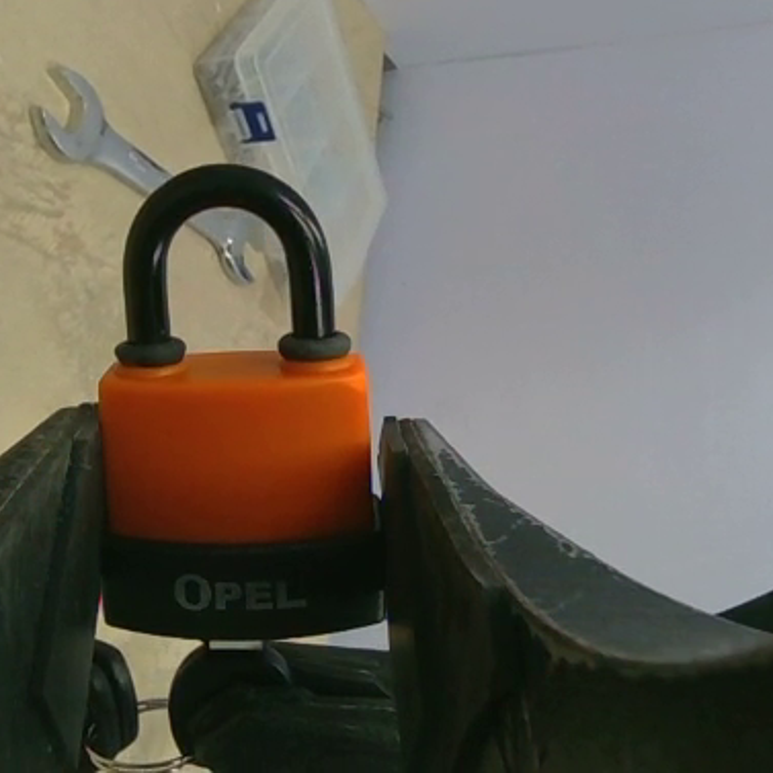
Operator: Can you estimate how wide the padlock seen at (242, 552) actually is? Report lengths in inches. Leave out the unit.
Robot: 1.6
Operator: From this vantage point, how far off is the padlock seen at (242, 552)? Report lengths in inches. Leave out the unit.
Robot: 4.9
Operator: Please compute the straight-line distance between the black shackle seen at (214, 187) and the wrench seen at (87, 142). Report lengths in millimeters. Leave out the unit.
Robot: 327
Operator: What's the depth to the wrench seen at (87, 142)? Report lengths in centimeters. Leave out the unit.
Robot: 44.0
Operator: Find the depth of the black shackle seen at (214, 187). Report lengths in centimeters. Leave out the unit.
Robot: 13.2
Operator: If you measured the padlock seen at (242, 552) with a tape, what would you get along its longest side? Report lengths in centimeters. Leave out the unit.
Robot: 6.8
